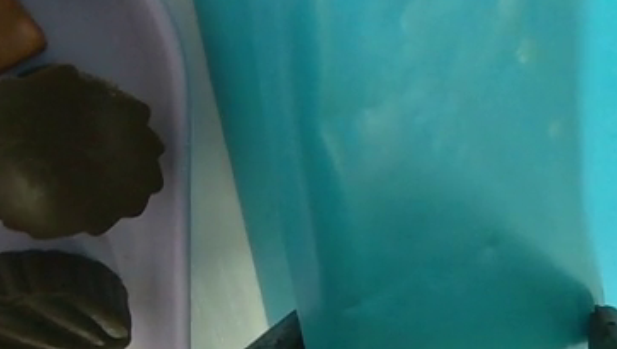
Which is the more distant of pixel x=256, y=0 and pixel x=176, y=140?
Given pixel x=256, y=0 and pixel x=176, y=140, the farther one from the lens is pixel x=176, y=140.
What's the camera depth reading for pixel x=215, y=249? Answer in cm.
From the lens, pixel x=215, y=249 is about 16.5 cm away.
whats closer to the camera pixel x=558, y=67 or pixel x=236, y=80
In the comparison between pixel x=558, y=67 and pixel x=236, y=80, the closer to the camera is pixel x=558, y=67.
